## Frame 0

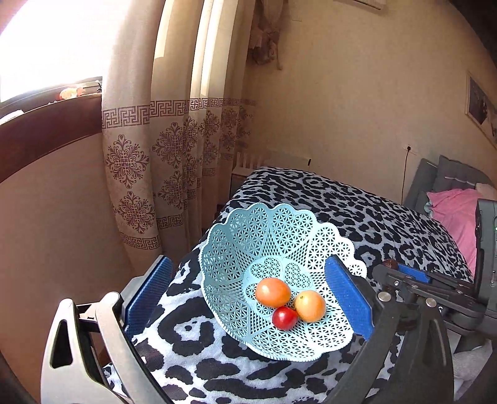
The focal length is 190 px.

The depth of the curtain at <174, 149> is 21.9 inches.
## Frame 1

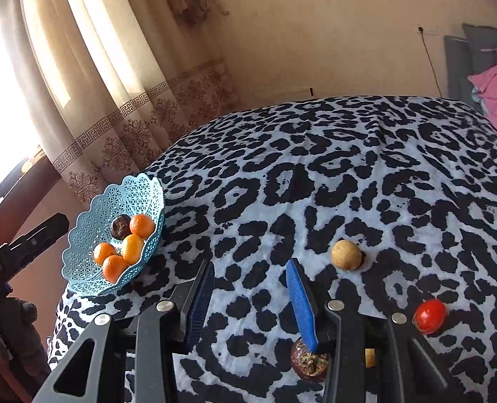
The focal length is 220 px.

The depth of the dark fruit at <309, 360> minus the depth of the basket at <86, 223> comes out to -7.9 inches.
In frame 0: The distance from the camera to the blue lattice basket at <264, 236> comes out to 11.1 inches.
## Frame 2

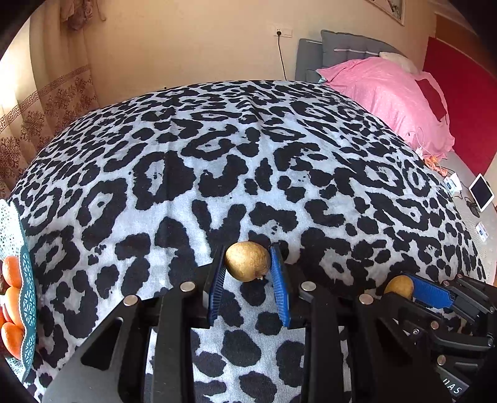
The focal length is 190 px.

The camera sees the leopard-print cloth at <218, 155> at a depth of 7.8 inches.
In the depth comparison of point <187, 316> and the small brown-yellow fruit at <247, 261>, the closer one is point <187, 316>.
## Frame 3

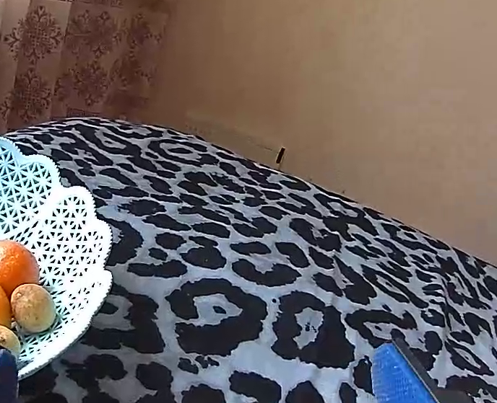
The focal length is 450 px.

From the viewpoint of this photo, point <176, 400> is 9.0 inches away.
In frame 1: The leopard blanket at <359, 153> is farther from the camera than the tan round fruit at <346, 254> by 4.2 inches.
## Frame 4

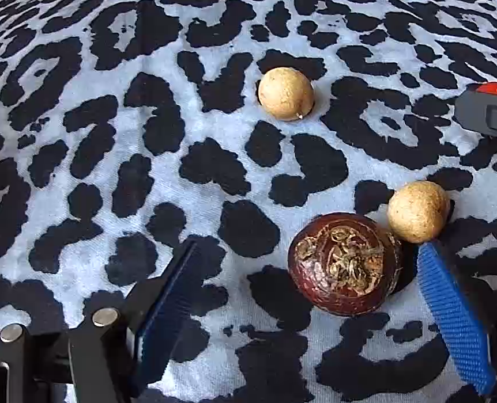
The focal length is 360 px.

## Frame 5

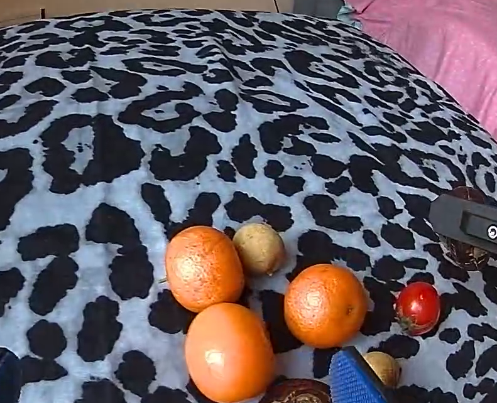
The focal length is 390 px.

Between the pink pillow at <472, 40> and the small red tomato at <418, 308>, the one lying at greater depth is the pink pillow.
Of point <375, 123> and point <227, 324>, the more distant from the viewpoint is point <375, 123>.
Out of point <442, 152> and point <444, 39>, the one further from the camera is point <444, 39>.
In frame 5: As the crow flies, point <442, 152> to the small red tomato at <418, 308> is 8.2 inches.
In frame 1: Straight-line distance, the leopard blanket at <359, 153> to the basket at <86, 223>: 18.2 inches.
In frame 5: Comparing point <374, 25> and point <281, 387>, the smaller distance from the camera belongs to point <281, 387>.
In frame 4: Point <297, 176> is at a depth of 6.4 inches.
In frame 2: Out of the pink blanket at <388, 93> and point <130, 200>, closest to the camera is point <130, 200>.
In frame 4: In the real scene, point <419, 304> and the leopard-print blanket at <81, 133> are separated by 7.3 inches, point to point.
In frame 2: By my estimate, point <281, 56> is 48.7 inches from the camera.
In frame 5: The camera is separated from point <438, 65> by 43.8 inches.
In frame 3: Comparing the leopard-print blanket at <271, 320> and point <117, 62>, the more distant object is point <117, 62>.
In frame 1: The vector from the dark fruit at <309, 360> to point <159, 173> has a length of 16.4 inches.
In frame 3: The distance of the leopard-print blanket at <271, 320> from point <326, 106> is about 56.4 inches.
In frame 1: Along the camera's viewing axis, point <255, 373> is 5.3 inches out.
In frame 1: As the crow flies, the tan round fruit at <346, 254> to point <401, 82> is 62.9 inches.
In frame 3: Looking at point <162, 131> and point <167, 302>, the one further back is point <162, 131>.
